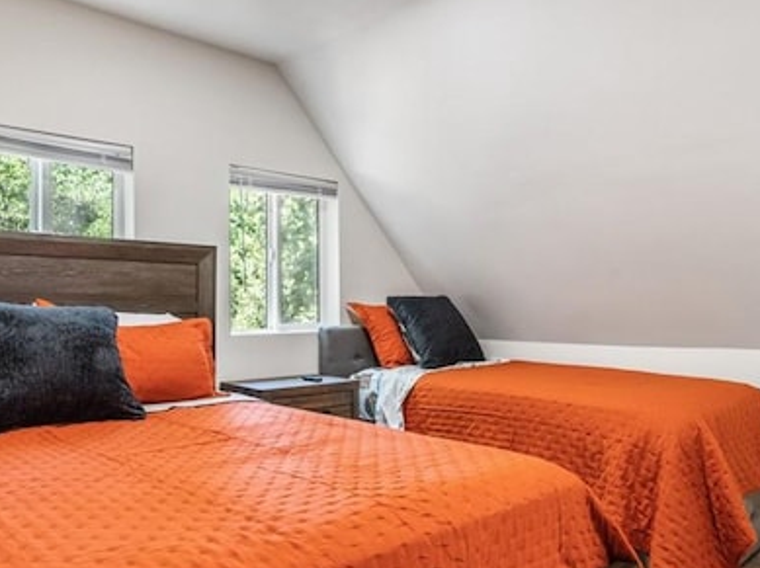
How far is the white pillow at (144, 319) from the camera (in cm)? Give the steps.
Edges: (118, 319), (179, 321)
True span ≈ 24.8 cm
Apparent span = √((179 - 118)² + (321 - 319)²) = 61 px
Focal length ≈ 670 px
Distance = focal length × true span / apparent span = 670 × 24.8 / 61 = 272.4 cm
